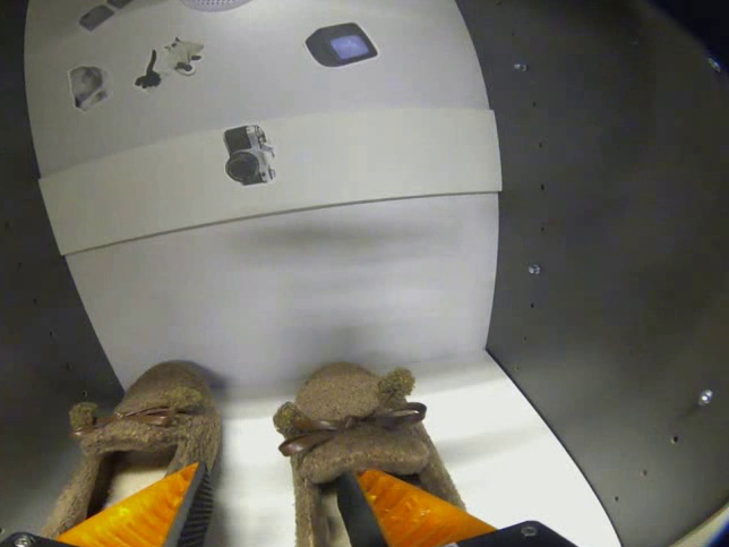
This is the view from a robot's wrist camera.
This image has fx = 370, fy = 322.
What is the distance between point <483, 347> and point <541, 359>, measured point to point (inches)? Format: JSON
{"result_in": 3.4}

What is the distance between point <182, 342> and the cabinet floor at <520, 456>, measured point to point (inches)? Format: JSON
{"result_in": 10.2}

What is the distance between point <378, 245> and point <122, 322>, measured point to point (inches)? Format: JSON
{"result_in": 7.9}

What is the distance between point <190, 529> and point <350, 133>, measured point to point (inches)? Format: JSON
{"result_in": 9.8}

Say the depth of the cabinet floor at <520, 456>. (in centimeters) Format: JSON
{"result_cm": 19.7}

